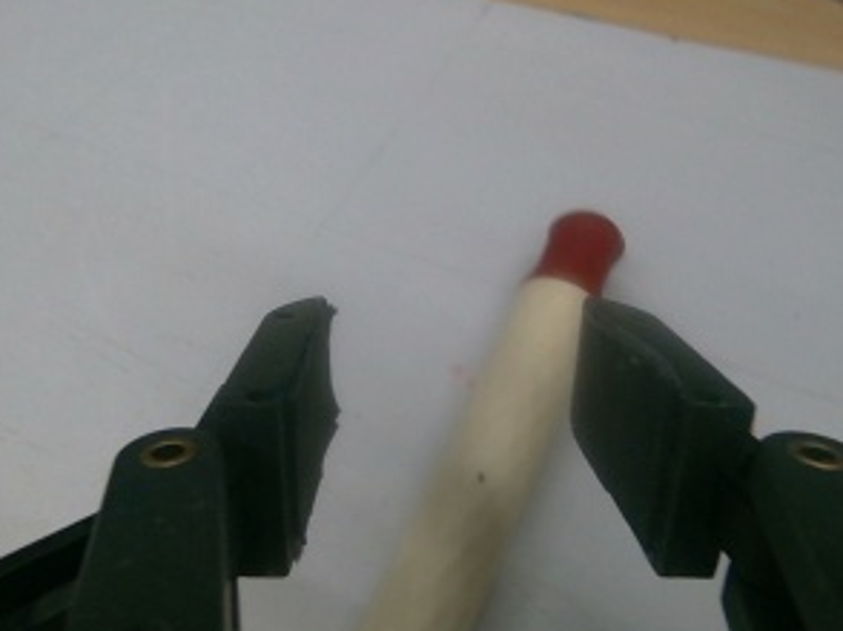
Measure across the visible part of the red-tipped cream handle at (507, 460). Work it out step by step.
Physical size ≈ 2.1 cm
Endpoints: (455, 436), (538, 475)
Size in the image = √((538 - 455)² + (475 - 436)²) = 92 px
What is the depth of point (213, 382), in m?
0.171
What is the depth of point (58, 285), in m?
0.193
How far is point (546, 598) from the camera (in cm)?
13.7
